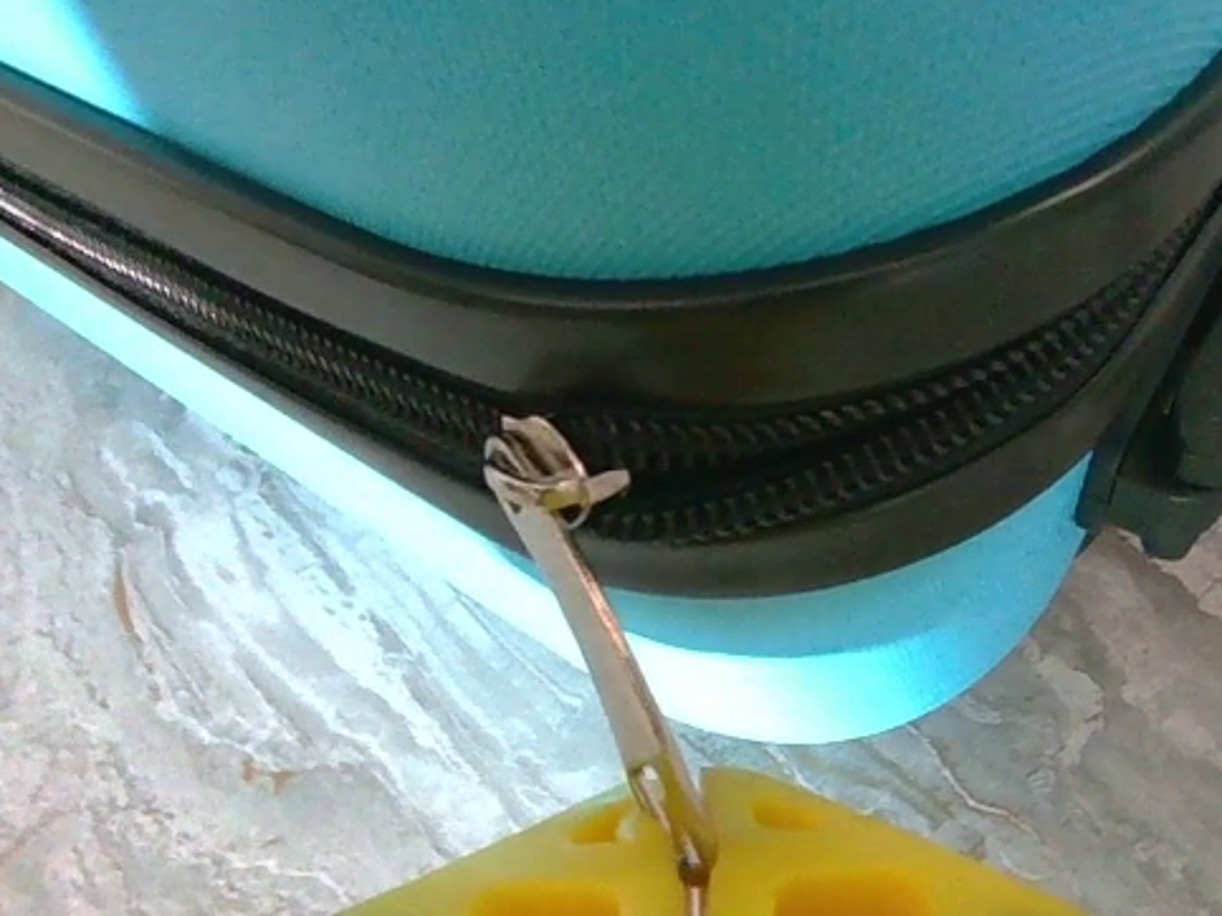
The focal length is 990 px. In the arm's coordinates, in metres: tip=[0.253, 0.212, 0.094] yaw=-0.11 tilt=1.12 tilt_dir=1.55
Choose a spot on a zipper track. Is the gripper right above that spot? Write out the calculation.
Zipper track: pixel (722, 476)
Going straight down, the gripper lands at: (695, 825)
Offset right in the picture ~ 0.008 m
Offset up in the picture ~ 0.017 m
Picture right, in the arm's axes = (cos(yaw), sin(yaw)) = (cos(-0.11), sin(-0.11)) = (0.994, -0.110)
Picture up, in the arm's axes = (-sin(yaw), cos(yaw)) = (0.110, 0.994)
Move = offset right * picture right + offset up * picture up = 0.008 * (0.994, -0.110) + 0.017 * (0.110, 0.994) = (0.010, 0.016) m
New position = tip + move = (0.253, 0.212) + (0.010, 0.016) = (0.263, 0.228) m
Distance to move = sqrt(0.010**2 + 0.016**2) = 0.019 m
Lined up (within 0.02 m)? 0.019 < 0.02, so yes
